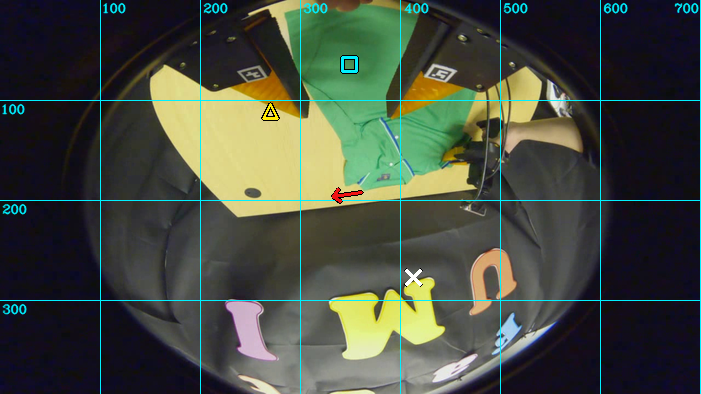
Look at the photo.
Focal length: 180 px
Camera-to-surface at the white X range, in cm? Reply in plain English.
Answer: About 47.1 centimeters.
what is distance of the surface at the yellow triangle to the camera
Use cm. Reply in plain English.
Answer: Somewhere near 27.7 centimeters.
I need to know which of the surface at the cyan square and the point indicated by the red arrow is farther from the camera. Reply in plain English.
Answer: The farther one is the point indicated by the red arrow.
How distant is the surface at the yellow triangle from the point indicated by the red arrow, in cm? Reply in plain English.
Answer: Just about 36.6 centimeters.
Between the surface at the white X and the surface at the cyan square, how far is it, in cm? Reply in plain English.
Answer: Around 63.9 centimeters, point to point.
